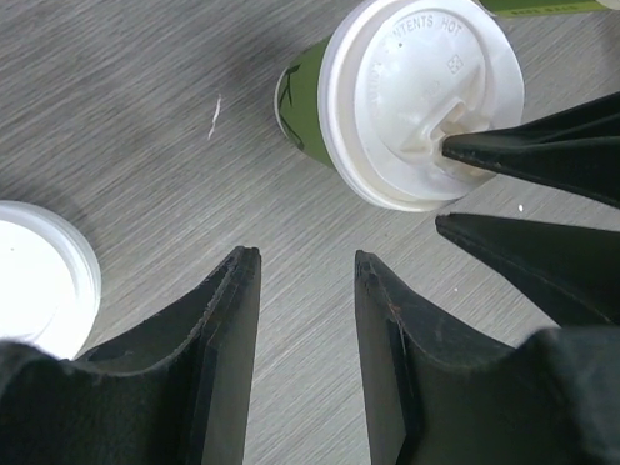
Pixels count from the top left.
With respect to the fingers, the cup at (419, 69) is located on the right.
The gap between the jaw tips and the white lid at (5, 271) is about 14.6 cm.
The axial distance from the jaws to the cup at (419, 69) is 7.1 cm.
